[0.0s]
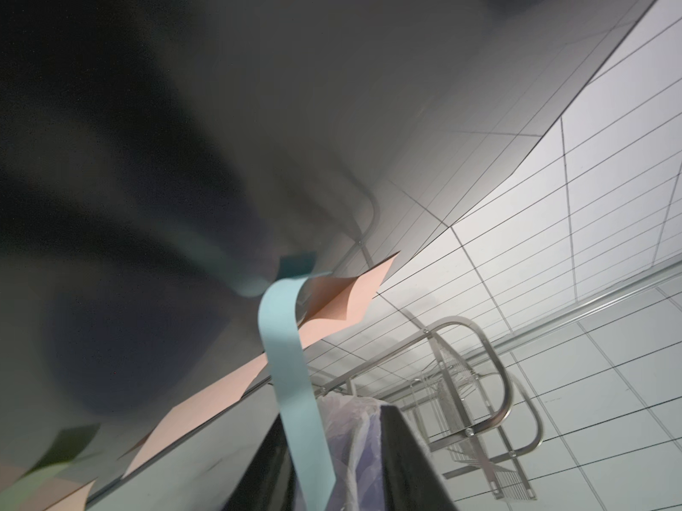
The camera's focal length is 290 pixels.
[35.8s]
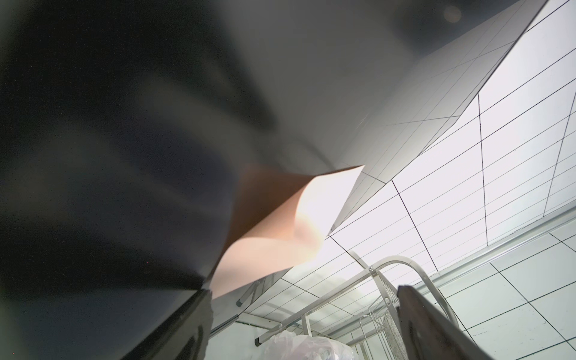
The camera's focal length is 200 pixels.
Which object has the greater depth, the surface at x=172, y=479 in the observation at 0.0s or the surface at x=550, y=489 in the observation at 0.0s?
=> The surface at x=550, y=489 in the observation at 0.0s.
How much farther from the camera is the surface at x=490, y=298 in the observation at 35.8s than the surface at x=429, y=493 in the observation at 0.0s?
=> 50.1 cm.
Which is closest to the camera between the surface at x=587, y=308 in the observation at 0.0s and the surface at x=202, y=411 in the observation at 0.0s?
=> The surface at x=202, y=411 in the observation at 0.0s.
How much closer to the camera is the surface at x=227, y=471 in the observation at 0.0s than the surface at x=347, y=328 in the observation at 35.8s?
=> 29.0 cm.
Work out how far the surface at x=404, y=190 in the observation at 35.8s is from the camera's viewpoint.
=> 38.3 cm.
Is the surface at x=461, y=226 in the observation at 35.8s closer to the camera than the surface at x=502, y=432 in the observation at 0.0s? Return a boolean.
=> True
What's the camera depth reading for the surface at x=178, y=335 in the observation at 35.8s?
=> 6.3 cm.
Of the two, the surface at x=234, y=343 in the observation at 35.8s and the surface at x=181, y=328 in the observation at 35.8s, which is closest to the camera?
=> The surface at x=181, y=328 in the observation at 35.8s.
